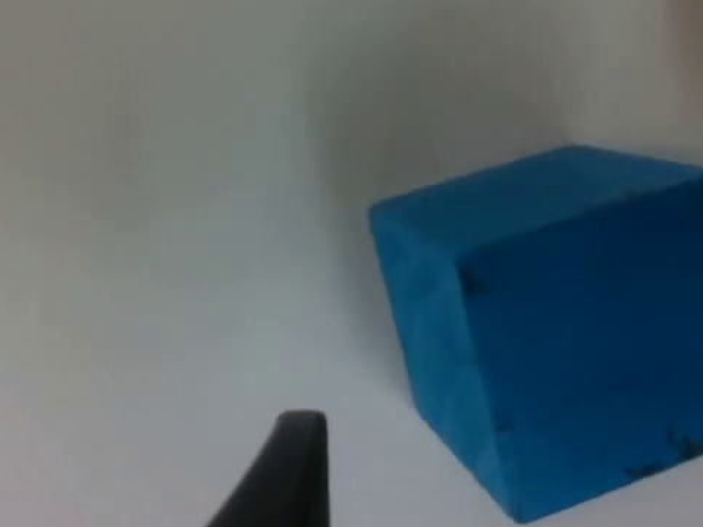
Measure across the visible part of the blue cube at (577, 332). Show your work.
Actual span ≈ 6.9 cm
Edge pixels: (534, 158), (617, 488)
Apparent span = sqrt((617 - 534)^2 + (488 - 158)^2) = 340 px
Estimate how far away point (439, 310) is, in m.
0.157
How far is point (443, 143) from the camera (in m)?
0.191
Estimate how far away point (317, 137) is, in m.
0.183
